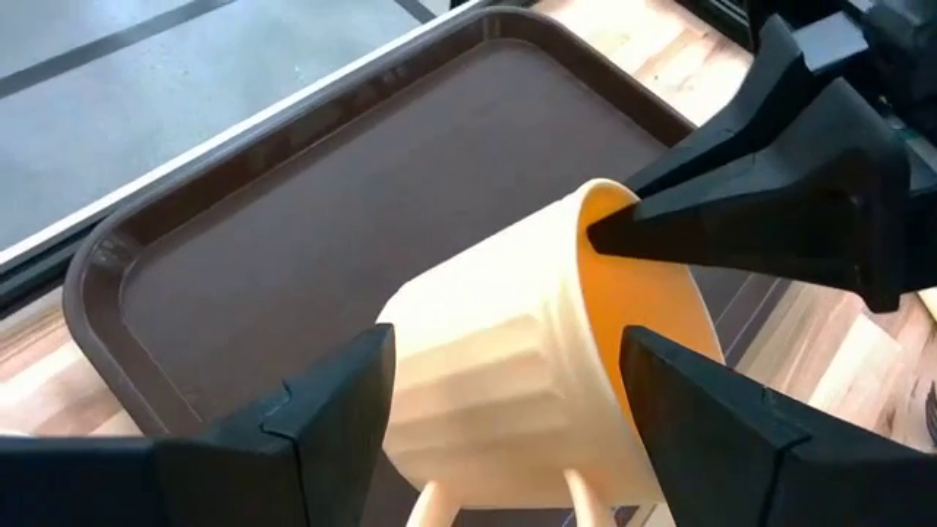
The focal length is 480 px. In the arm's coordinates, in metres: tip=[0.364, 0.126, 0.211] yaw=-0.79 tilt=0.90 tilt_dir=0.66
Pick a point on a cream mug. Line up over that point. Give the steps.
Cream mug: at (511, 365)
Spot straight below the gripper: (515, 350)
Error right in the image ≈ -0.001 m
Error up in the image ≈ -0.004 m
Image right, in the arm's axes = (cos(yaw), sin(yaw)) = (cos(-0.79), sin(-0.79)) = (0.704, -0.710)
Image up, in the arm's axes = (-sin(yaw), cos(yaw)) = (0.710, 0.704)
Move = error right × image right + error up × image up = -0.001 × (0.704, -0.710) + (-0.004) × (0.710, 0.704) = (-0.004, -0.002) m
New position = tip + move = (0.364, 0.126) + (-0.004, -0.002) = (0.360, 0.124) m
Length of the move = √((-0.004)² + (-0.002)²) = 0.004 m
Lined up before moving (within 0.02 m)? 0.004 < 0.02, so yes
